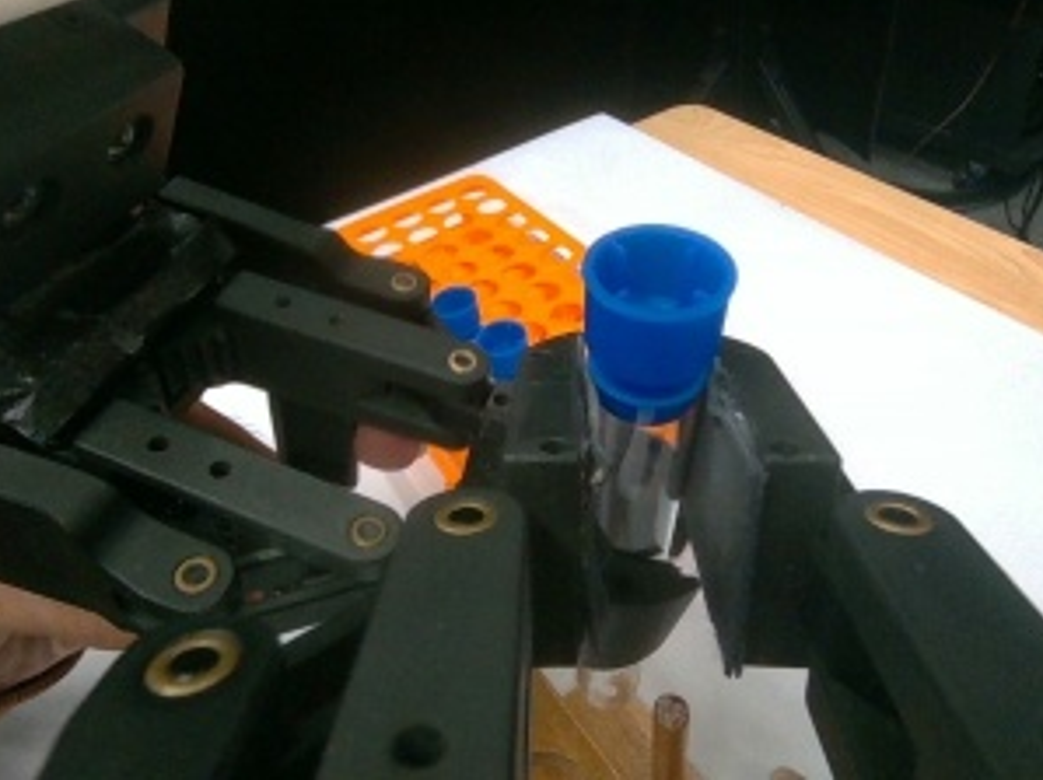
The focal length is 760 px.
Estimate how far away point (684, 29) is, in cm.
152.9
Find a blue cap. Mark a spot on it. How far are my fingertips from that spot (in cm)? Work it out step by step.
Where the fingertips would meet: pixel (622, 404), depth ≈ 11.2 cm
Blue cap: pixel (659, 267), depth ≈ 7.3 cm
Forward = object depth - fingertip depth = 7.3 - 11.2 = -3.9 cm
Right of the fingertips ≈ 0.1 cm
Down from the fingertips ≈ -1.5 cm
Total distance = sqrt(forward^2 + right^2 + down^2) = sqrt((-3.9)^2 + 0.1^2 + (-1.5)^2) = 4.2 cm
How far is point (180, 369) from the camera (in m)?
0.133
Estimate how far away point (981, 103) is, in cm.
142.1
